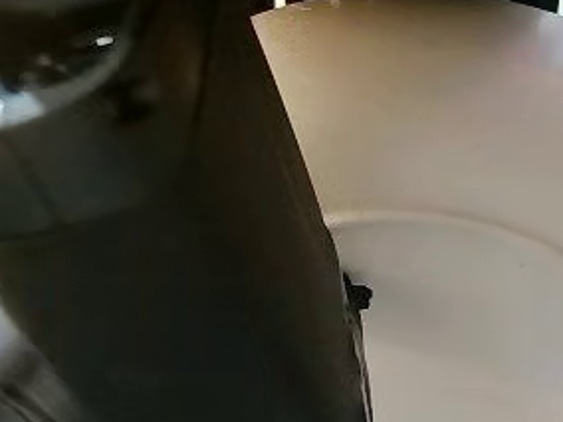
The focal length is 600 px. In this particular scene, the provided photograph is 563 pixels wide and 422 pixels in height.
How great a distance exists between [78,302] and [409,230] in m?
0.058

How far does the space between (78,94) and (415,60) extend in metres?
0.061

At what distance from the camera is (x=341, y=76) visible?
0.099m

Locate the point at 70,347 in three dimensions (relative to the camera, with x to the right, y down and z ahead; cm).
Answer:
(-2.1, 1.4, 6.4)

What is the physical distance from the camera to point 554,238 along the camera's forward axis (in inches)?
3.81

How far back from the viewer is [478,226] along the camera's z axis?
98 mm

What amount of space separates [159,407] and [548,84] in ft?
0.247

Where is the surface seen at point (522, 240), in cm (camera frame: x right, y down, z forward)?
(4.1, 0.5, 9.8)

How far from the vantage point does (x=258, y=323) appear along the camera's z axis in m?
0.065

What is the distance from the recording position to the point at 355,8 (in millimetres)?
97

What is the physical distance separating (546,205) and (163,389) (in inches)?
2.62

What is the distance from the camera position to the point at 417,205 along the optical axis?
0.323 ft

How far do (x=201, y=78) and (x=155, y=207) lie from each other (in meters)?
0.012

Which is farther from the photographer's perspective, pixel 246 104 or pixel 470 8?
pixel 470 8

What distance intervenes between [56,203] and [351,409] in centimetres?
5.0

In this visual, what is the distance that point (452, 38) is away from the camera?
9.4cm

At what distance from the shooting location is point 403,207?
9.9 centimetres

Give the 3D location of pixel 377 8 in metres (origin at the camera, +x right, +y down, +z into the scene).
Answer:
(0.016, -0.033, 0.097)

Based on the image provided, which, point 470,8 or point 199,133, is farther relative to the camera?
point 470,8

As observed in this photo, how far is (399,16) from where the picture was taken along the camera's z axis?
96 millimetres
